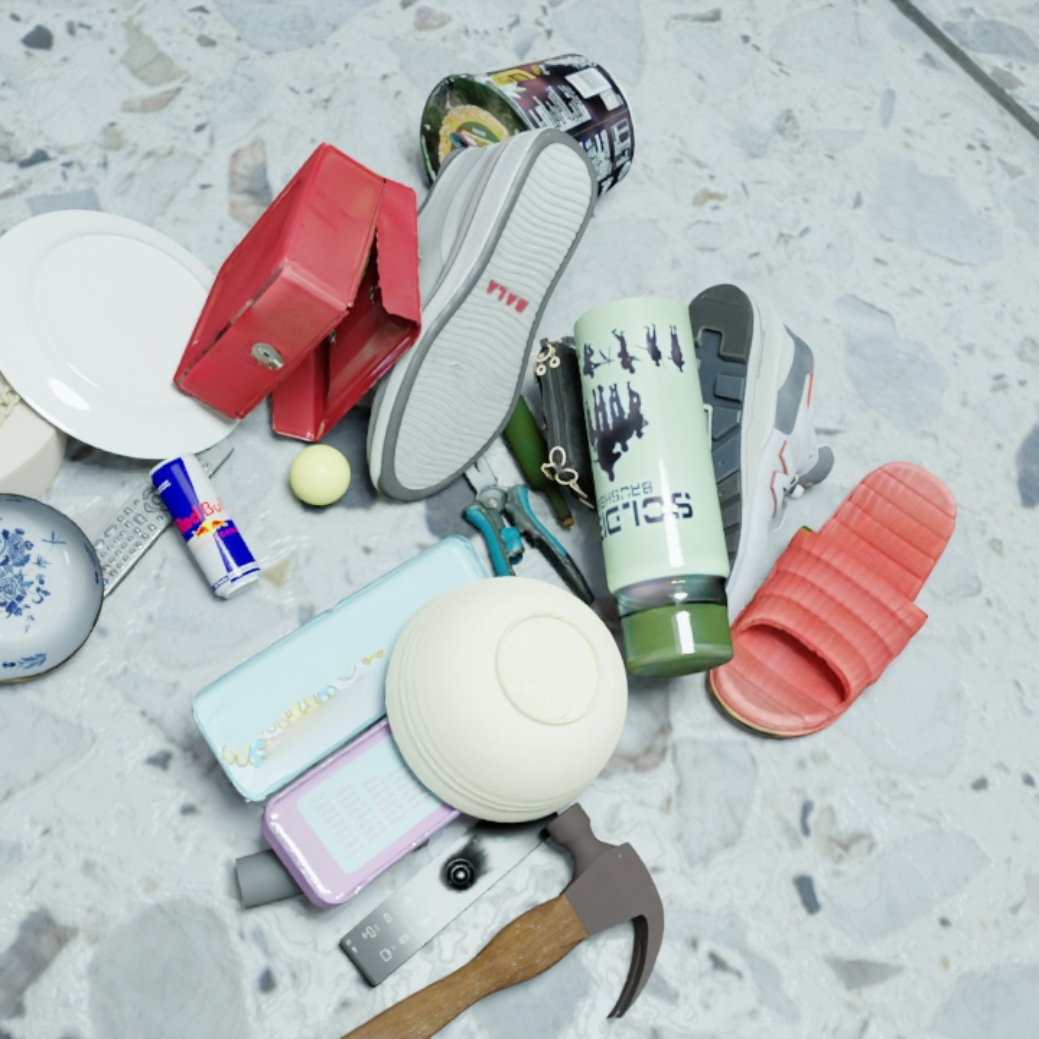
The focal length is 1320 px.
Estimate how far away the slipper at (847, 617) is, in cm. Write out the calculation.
Opposite edges: (930, 472), (753, 730)
Real size across the line of sight ≈ 21.1 cm
Apparent size = √((930 − 753)² + (730 − 472)²) = 313 px
Distance = focal length × real size ÷ apparent size = 1320 × 21.1 ÷ 313 = 89.0 cm
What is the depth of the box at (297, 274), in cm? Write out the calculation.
Opposite edges: (366, 167), (231, 419)
Real size across the line of sight ≈ 18.5 cm
Apparent size = √((366 − 231)² + (419 − 167)²) = 286 px
Distance = focal length × real size ÷ apparent size = 1320 × 18.5 ÷ 286 = 85.4 cm
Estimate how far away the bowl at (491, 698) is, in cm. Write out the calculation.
Opposite edges: (506, 576), (506, 822)
Real size across the line of sight ≈ 14.5 cm
Apparent size = 822 − 576 = 246 px
Distance = focal length × real size ÷ apparent size = 1320 × 14.5 ÷ 246 = 77.8 cm
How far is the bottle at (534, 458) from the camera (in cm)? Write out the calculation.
Opposite edges: (511, 412), (567, 529)
Real size across the line of sight ≈ 8.9 cm
Apparent size = √((567 − 511)² + (529 − 412)²) = 130 px
Distance = focal length × real size ÷ apparent size = 1320 × 8.9 ÷ 130 = 90.4 cm
